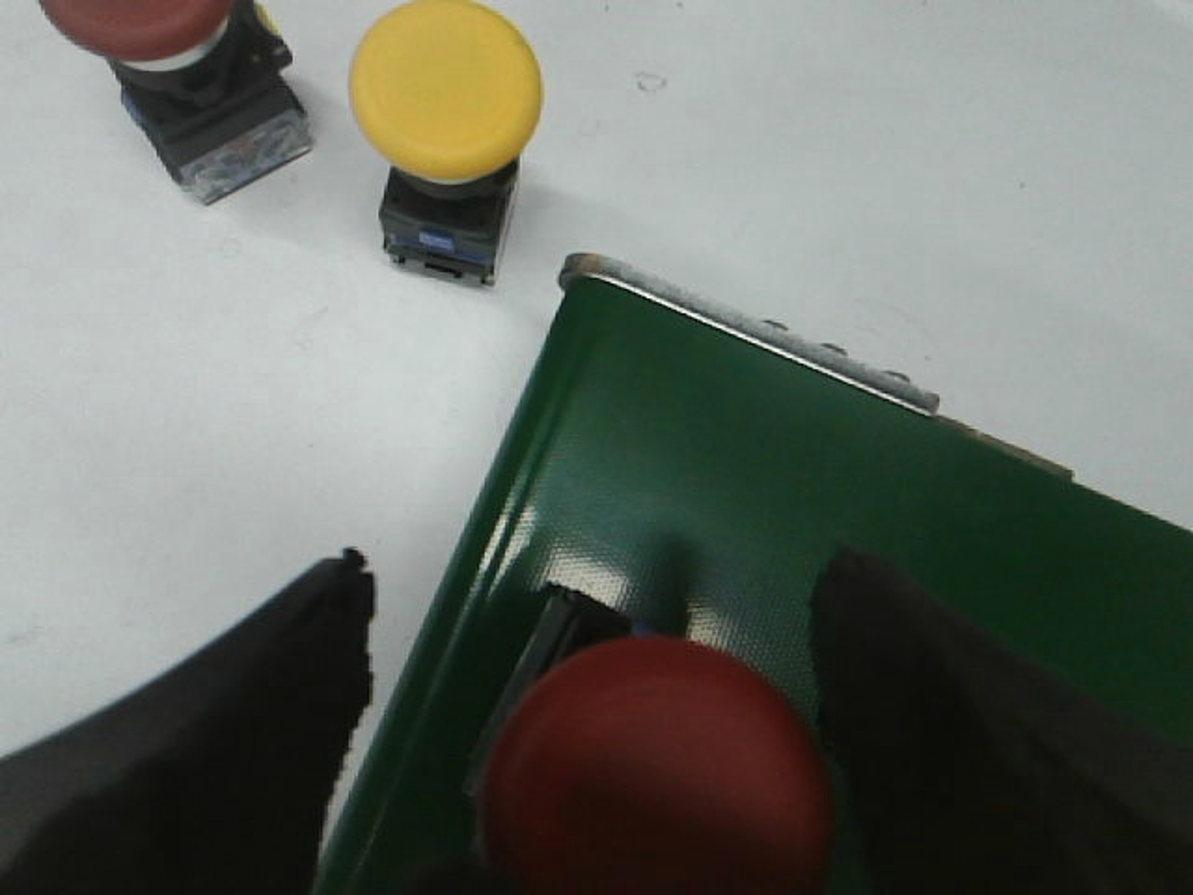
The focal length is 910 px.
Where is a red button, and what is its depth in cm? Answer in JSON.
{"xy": [653, 769], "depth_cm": 9.0}
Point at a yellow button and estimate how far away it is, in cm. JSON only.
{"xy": [444, 75], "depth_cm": 18.3}
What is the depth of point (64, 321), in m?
0.24
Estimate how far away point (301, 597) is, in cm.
10.5
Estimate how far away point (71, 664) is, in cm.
22.5
